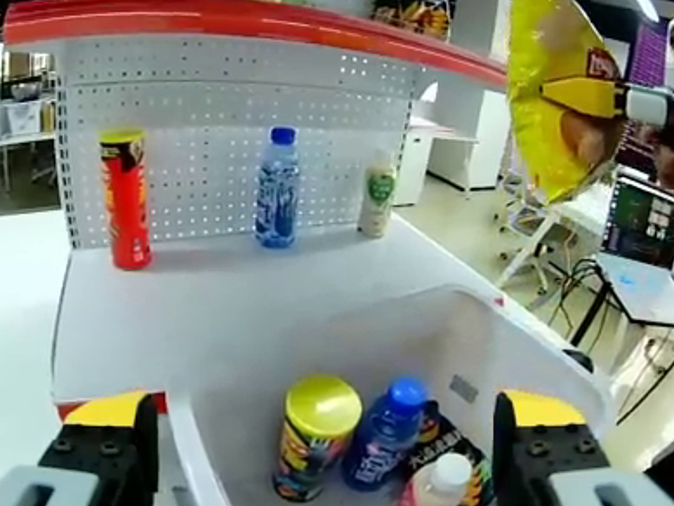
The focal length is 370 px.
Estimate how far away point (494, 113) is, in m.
4.11
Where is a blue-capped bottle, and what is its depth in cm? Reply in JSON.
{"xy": [388, 435], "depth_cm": 33.1}
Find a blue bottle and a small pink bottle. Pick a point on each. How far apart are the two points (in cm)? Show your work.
Blue bottle: pixel (278, 190), depth ~ 60.2 cm
Small pink bottle: pixel (428, 492), depth ~ 27.9 cm
Difference across the image ~ 36.7 cm
Depth difference = 60.2 - 27.9 = 32.3 cm
Distance = sqrt(difference across the image**2 + depth difference**2) = sqrt(36.7**2 + 32.3**2) = 48.9 cm
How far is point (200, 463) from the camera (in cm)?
21.4
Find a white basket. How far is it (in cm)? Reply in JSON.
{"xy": [473, 353], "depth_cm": 46.5}
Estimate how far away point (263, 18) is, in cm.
29.1
